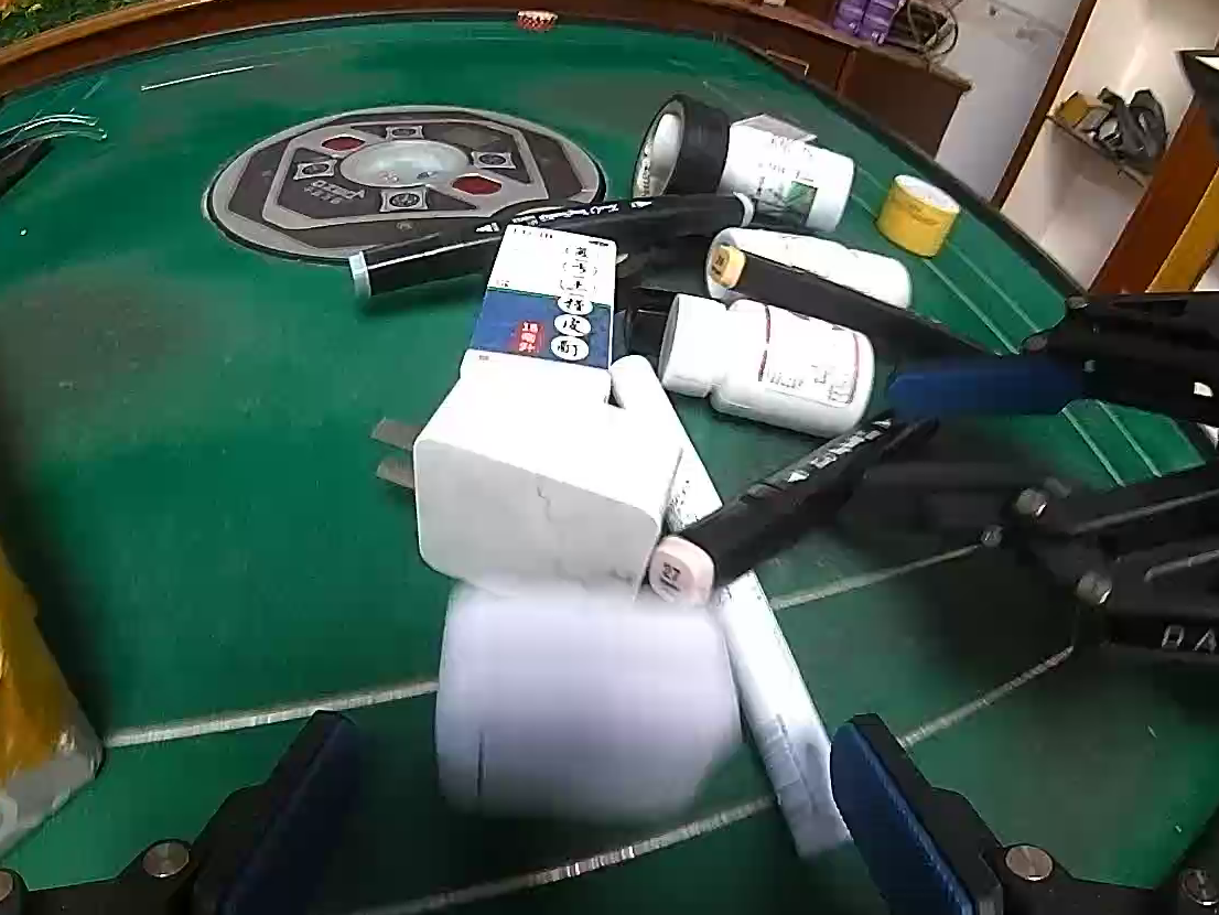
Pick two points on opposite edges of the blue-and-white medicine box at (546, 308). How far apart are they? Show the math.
Physical size ≈ 3.4 cm
Endpoints: (483, 297), (611, 321)
Size in the image = √((611 − 483)² + (321 − 297)²) = 130 px
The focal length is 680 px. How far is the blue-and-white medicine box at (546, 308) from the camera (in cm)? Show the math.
Depth = focal length × physical size ÷ size in the image = 680 × 3.4 ÷ 130 = 17.8 cm
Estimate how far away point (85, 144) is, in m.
0.29
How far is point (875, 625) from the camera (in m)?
0.17
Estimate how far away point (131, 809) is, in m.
0.11
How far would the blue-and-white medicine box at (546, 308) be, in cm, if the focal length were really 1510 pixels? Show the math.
Depth = focal length × physical size ÷ size in the image = 1510 × 3.4 ÷ 130 = 39.5 cm
